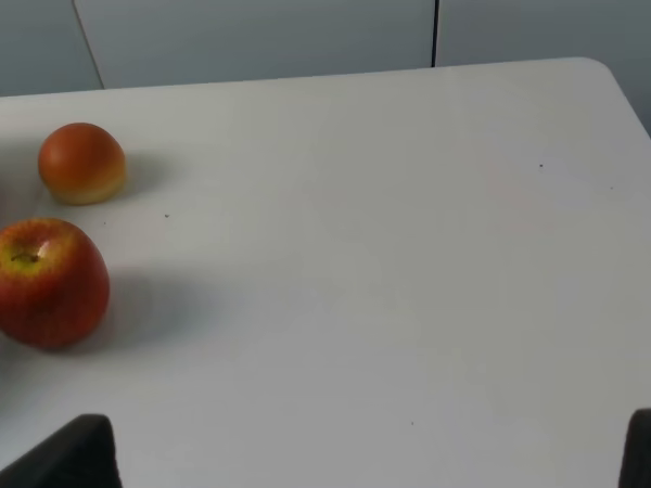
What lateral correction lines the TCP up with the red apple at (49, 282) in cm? 18.6 left
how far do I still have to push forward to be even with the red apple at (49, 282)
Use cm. 27.4
